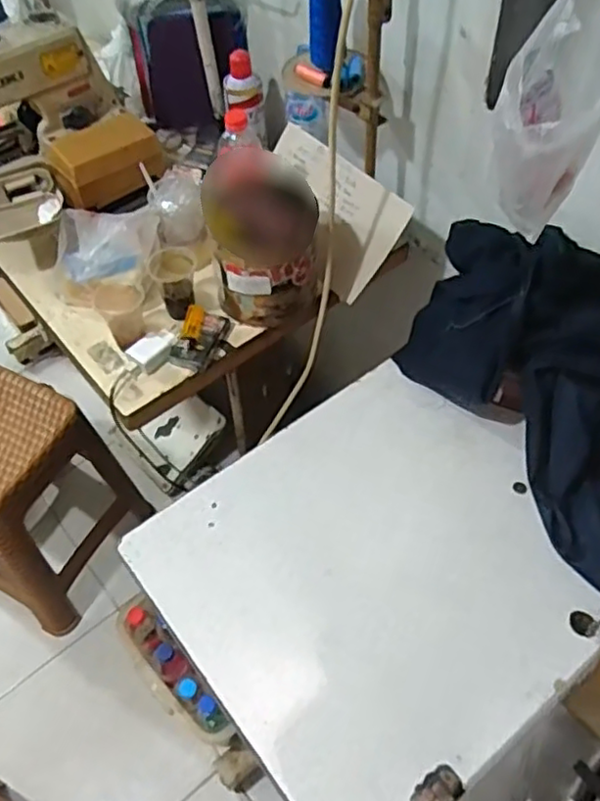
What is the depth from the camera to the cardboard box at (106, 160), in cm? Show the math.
Edges: (57, 181), (155, 135)
Actual size across the line of sight ≈ 18.2 cm
Size in the image = √((155 - 57)² + (181 - 135)²) = 108 px
Focal length ≈ 650 px
Distance from the camera = focal length · actual size / size in the image = 650 · 18.2 / 108 = 109.5 cm
